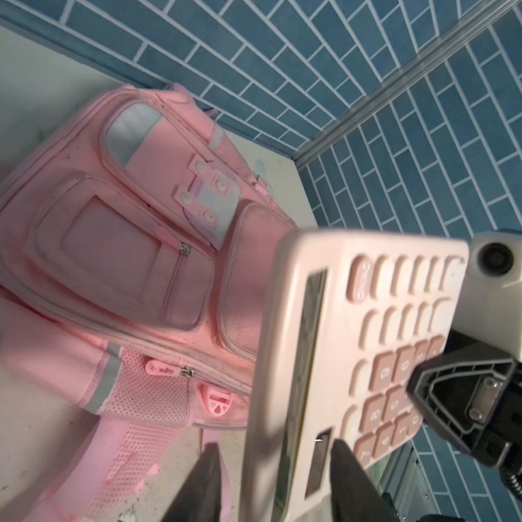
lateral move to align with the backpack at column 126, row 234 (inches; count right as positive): -5.2
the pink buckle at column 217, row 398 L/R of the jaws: left
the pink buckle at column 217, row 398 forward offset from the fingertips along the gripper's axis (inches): 5.7
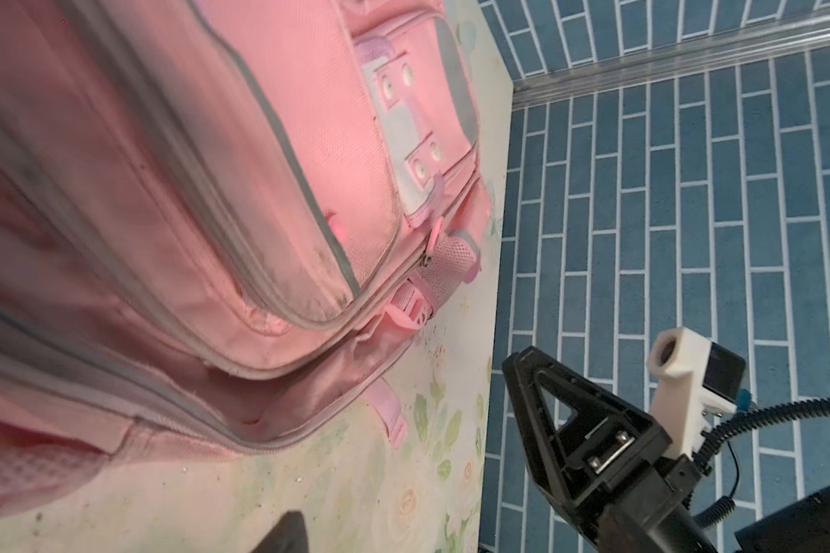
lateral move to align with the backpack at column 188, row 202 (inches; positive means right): -3.8
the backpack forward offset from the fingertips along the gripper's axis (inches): 3.3
